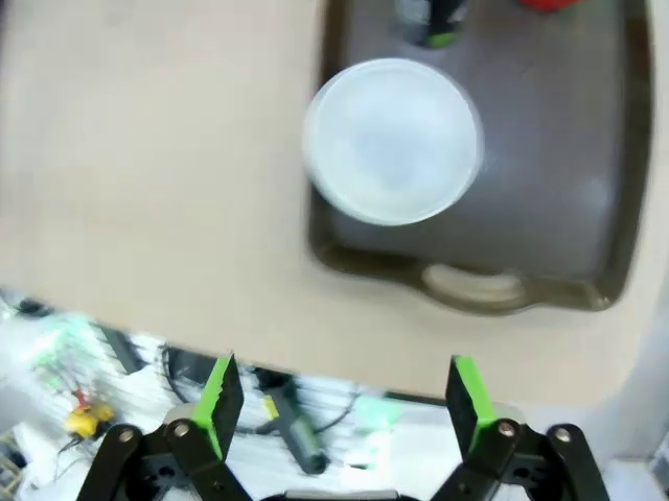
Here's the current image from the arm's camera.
Prompt: distance from camera to point (430, 286)?
Response: 30.6 cm

Prompt: Depth reading at point (503, 213)?
Response: 29.5 cm

Prompt: Can you estimate how far point (492, 365) is from point (411, 56)?
Response: 28.8 cm

Prompt: farther from camera: point (393, 475) or point (283, 109)?
Response: point (393, 475)

Prompt: Point (492, 365) or point (411, 56): which one is nearer the camera?
Response: point (411, 56)

